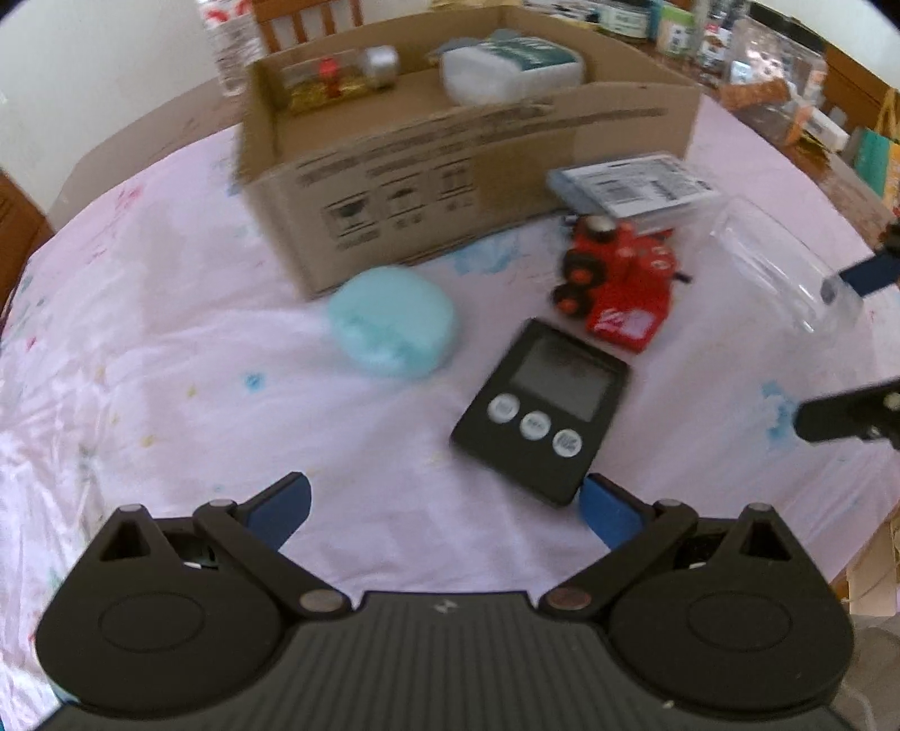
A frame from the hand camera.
measured depth of the cardboard box @ (392, 176) (cm) ... 15.8
true width of the black timer @ (539, 420) (cm) ... 5.0
farther target (the red toy train @ (617, 275), the green label @ (529, 54)) ... green label
sensor-to-black timer @ (539, 420) distance (cm) ... 15.4
